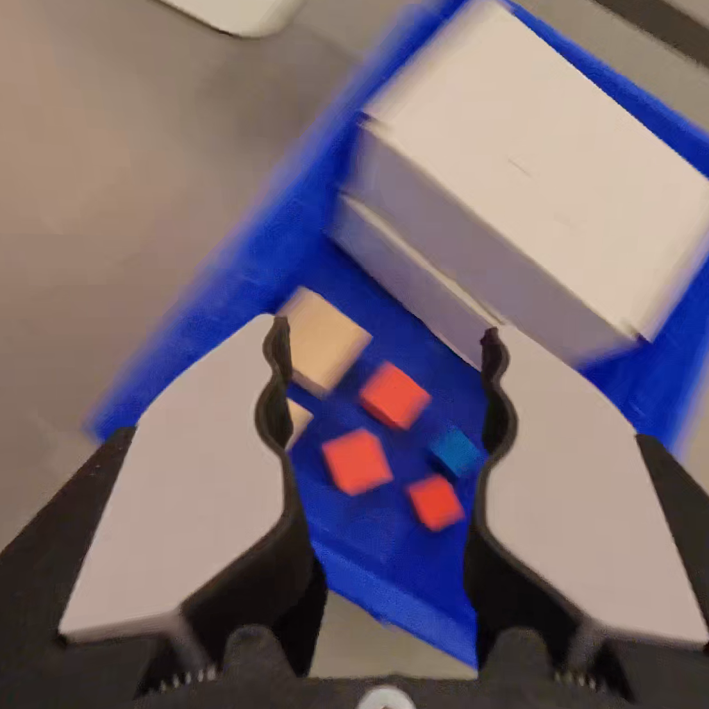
> What's the depth to pixel (449,361)?
320 mm.
> For pixel (88,40) and pixel (243,242), whose distance to the camera is larger?
Pixel (88,40).
> How far back from the lens is pixel (354,631)?
277 mm.
> Depth check: is pixel (276,463) in front of pixel (388,50) from the camera's point of view? Reply YES or NO.
YES.
